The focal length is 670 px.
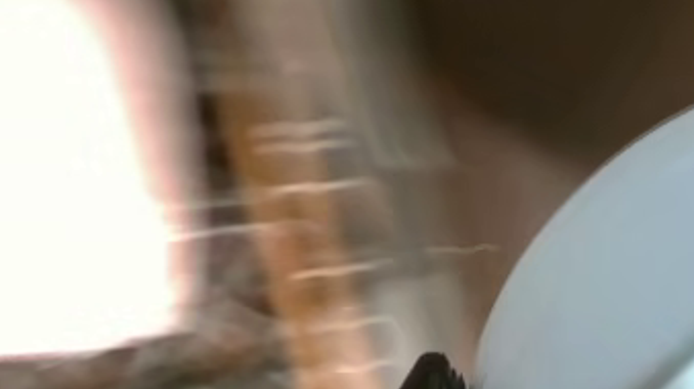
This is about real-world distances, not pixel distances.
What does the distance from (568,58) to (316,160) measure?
0.10m

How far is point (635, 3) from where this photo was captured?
0.23 m

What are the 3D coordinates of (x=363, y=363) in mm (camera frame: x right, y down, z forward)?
(7, 61, 248)

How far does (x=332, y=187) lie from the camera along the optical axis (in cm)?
25.0

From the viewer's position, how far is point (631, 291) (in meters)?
0.07

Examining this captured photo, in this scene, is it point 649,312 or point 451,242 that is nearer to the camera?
point 649,312

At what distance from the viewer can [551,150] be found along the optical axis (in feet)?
0.78

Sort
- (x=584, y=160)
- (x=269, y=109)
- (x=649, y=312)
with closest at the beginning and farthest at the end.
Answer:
(x=649, y=312) < (x=584, y=160) < (x=269, y=109)

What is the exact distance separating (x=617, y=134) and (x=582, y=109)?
1.6 cm

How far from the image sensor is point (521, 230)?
9.43 inches

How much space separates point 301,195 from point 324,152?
1.8cm

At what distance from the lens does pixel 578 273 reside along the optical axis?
0.08 meters

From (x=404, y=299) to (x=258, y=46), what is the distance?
0.357 ft

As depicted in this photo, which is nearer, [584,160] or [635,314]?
[635,314]

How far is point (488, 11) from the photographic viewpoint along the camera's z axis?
0.24 metres

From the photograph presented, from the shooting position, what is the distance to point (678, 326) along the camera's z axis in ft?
0.20

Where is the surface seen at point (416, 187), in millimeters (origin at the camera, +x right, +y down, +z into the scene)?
(26, -3, 245)

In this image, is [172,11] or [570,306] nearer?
[570,306]

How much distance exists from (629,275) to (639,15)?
189 mm

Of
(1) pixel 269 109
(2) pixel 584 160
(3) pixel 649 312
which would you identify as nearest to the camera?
(3) pixel 649 312

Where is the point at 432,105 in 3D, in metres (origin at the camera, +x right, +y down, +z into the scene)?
(0.032, -0.033, 0.245)

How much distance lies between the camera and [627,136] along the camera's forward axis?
230mm

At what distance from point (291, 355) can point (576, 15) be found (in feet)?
0.54
